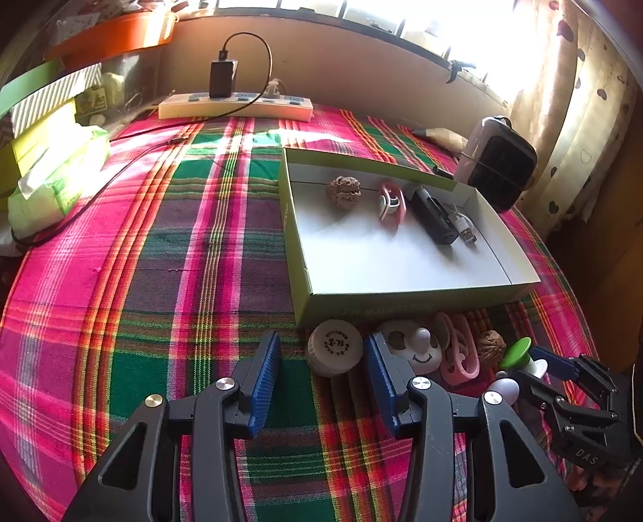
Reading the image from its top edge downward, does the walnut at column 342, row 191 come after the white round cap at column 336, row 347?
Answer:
no
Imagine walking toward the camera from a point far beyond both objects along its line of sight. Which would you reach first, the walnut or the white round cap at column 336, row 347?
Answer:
the walnut
